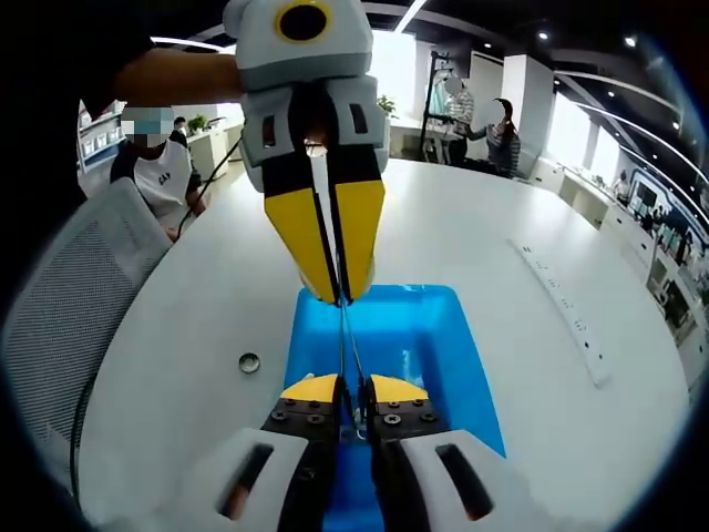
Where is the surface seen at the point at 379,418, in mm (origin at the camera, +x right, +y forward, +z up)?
(8, 70, -52)

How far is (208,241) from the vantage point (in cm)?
30.8

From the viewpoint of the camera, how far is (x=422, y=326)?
19.7cm

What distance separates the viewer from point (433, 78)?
1.290 meters

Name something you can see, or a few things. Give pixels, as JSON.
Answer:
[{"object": "tweezers", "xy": [347, 343]}]

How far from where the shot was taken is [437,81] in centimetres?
130.3

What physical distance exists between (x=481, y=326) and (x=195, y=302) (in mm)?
310

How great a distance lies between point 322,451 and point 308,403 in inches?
1.14

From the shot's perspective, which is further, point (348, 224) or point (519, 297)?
point (519, 297)

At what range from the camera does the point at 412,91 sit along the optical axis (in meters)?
2.850

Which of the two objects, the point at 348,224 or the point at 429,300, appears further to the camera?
the point at 429,300

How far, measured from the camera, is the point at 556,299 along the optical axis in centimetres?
23.9

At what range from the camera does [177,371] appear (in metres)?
0.153

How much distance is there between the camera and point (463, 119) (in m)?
1.533

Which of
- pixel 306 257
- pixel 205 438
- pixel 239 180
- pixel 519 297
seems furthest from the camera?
pixel 239 180

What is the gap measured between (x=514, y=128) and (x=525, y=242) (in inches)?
74.65

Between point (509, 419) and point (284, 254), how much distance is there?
0.998 feet

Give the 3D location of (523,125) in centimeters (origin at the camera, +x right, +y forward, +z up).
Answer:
(280.1, 259.2, 243.3)
